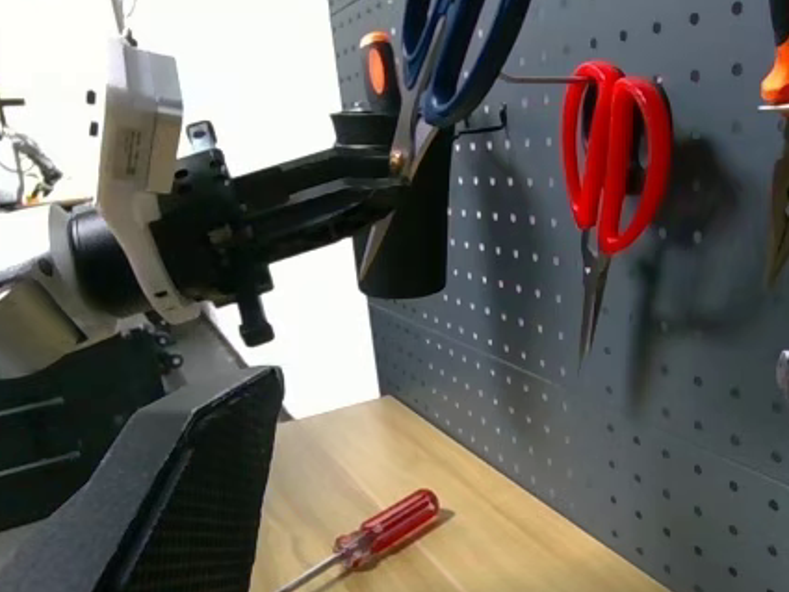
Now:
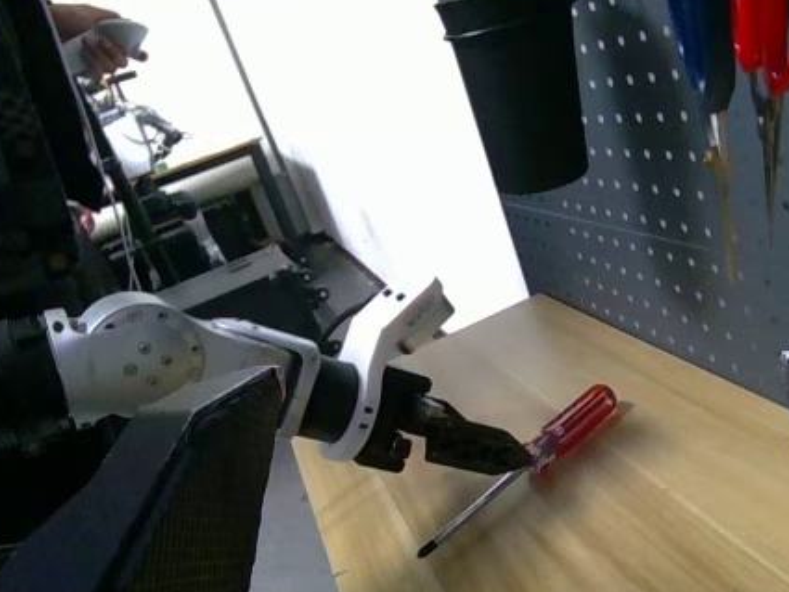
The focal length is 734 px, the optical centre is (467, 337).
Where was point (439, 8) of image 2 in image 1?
[334, 117]
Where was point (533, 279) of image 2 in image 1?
[386, 381]
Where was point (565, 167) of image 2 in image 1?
[427, 281]
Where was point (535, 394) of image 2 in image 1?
[364, 490]
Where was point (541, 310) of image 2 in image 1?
[387, 412]
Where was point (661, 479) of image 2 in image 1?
[464, 587]
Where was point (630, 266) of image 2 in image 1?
[473, 382]
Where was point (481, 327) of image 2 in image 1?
[327, 419]
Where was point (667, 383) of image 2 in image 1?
[488, 497]
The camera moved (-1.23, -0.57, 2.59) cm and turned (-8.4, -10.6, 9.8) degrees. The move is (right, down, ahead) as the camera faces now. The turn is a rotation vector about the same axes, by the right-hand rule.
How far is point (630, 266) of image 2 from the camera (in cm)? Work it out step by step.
Match in image 1: (473, 382)
Lens distortion: small
Without the rotation = (473, 382) rotated by (8.4, 10.6, -9.8) degrees = (609, 261)
Shift in x = 609 - 630 = -21 px
Pixels from centre = 609 - 467 = 142 px
Depth = (focal length × move right - pixels from centre × move ahead) / shift = (734 × (-1.23) - 142 × 2.59) / (-21) = (-902.82 - 367.78) / (-21) = -1270.6 / (-21) = 60.5 cm
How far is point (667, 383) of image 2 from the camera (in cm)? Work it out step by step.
Match in image 1: (488, 497)
Lens distortion: small
Without the rotation = (488, 497) rotated by (8.4, 10.6, -9.8) degrees = (642, 372)
Shift in x = 642 - 667 = -25 px
Pixels from centre = 642 - 467 = 175 px
Depth = (focal length × move right - pixels from centre × move ahead) / shift = (734 × (-1.23) - 175 × 2.59) / (-25) = (-902.82 - 453.25) / (-25) = -1356.07 / (-25) = 54.2 cm
